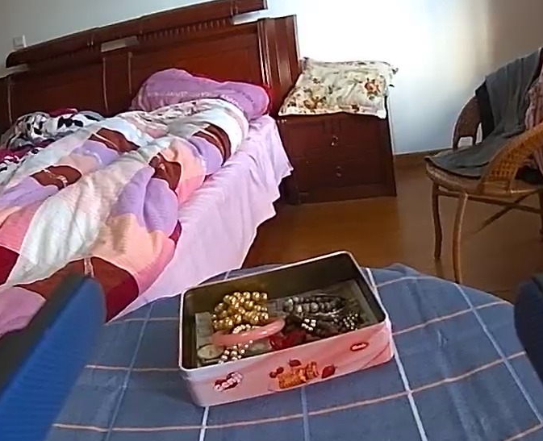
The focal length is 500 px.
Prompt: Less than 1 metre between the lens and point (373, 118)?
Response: No.

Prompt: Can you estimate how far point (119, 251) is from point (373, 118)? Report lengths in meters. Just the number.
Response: 1.58

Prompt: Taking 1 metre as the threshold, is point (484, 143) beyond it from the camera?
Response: Yes.

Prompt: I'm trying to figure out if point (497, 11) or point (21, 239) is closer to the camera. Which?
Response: point (21, 239)

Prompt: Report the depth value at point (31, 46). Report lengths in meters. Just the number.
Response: 2.85

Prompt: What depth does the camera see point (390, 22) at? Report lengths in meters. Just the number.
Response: 2.39

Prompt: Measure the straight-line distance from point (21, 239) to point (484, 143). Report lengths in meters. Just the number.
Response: 1.40

